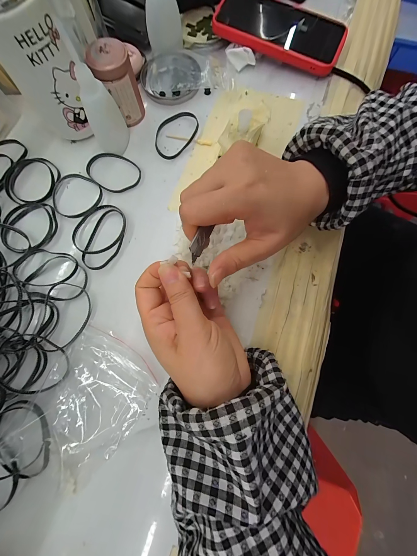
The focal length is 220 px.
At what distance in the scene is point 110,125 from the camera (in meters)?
0.255

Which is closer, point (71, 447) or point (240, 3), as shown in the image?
point (71, 447)

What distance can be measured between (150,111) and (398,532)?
1.415 m

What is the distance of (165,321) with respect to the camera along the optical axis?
0.167m

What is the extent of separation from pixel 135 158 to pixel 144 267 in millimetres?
142

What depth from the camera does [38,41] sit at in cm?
19.6

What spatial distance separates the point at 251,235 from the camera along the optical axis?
175 mm

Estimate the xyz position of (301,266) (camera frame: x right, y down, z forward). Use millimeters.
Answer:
(101, -11, 240)

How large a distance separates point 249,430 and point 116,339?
0.150 meters

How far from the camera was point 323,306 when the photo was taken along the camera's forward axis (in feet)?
0.748

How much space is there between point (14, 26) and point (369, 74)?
396 mm

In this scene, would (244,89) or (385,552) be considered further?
(385,552)

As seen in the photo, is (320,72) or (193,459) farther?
(320,72)

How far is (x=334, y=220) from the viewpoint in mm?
205

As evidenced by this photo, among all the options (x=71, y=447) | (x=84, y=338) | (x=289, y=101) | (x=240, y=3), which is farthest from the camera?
(x=240, y=3)

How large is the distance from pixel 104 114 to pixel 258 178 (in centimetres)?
20.6

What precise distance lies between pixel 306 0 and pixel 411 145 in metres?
0.323

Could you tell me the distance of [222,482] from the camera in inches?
5.36

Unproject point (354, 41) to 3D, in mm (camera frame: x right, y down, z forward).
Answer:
(194, -312, 304)

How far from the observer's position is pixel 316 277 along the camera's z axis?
234mm

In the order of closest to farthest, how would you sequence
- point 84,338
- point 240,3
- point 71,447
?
point 71,447 < point 84,338 < point 240,3

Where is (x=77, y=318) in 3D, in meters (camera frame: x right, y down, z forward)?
(-0.137, 0.044, 0.227)

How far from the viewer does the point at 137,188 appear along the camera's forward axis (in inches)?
10.49
